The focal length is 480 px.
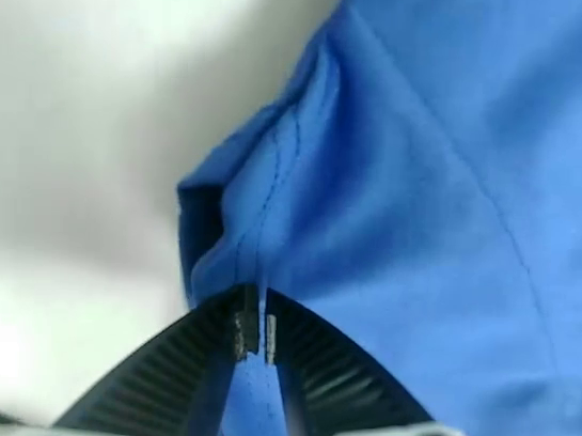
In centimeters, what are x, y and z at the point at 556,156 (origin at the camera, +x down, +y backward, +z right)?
(-1.4, -11.3, 6.1)

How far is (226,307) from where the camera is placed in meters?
0.118

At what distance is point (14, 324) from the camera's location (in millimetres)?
131

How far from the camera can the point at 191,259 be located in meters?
0.123

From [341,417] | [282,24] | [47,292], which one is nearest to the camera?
[341,417]

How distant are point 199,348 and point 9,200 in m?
0.061

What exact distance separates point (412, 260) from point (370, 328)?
2.3cm

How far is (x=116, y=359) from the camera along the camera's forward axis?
0.447 feet

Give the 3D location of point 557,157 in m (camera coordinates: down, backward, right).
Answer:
(-0.014, -0.113, 0.062)

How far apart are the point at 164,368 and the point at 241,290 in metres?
0.032

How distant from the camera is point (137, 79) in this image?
0.108 m

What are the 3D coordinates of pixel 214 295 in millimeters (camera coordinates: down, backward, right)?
(20, -123, -20)

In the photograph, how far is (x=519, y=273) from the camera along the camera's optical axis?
0.409ft

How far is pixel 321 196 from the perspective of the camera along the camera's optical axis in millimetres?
117

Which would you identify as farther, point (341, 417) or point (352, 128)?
point (352, 128)

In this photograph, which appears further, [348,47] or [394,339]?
[394,339]

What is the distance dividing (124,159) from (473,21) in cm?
8.3

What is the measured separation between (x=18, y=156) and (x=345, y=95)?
3.07 inches

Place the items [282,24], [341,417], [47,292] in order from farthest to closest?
[47,292], [282,24], [341,417]

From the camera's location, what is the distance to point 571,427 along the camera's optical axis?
144mm

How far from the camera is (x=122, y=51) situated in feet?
0.348

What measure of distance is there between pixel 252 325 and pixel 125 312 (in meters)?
0.037
